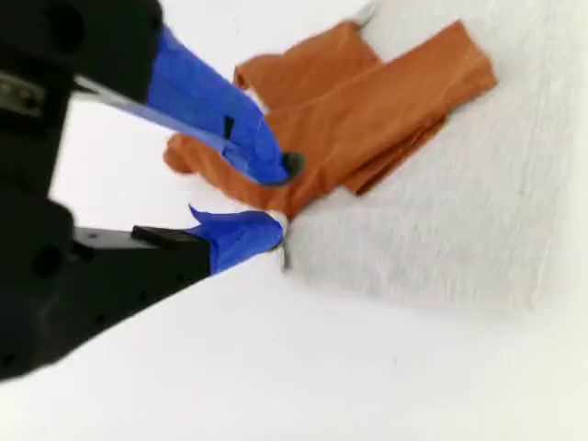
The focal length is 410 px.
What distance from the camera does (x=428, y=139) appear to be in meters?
0.23

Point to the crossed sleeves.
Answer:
[367,109]

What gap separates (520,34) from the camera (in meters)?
0.22
